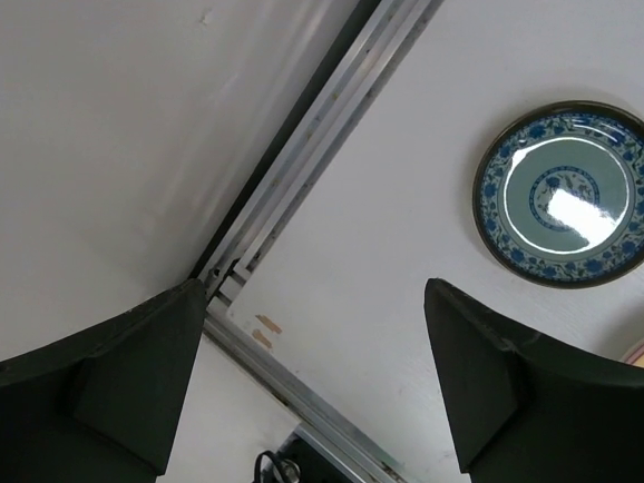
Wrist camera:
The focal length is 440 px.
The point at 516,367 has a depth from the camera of 0.08 meters.
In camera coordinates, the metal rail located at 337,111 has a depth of 0.42 meters.
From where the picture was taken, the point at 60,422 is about 0.07 meters away.
